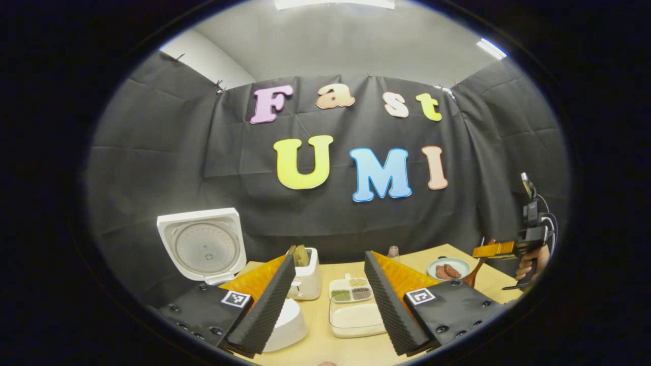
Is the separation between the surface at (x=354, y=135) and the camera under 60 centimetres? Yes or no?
No.
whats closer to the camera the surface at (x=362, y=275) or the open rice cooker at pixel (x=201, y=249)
The closer one is the open rice cooker at pixel (x=201, y=249).
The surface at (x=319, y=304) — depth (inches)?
Roughly 17.5 inches from the viewpoint.
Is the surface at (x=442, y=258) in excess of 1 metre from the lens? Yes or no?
No.
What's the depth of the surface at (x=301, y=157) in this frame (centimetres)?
Approximately 90.8 centimetres.
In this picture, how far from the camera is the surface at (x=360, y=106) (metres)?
The depth is 0.917 metres.
